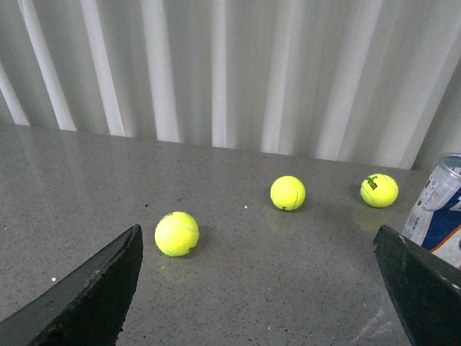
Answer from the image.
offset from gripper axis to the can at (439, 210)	right 23.7 centimeters, down 13.0 centimeters
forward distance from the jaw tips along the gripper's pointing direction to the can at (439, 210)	19.1 centimeters
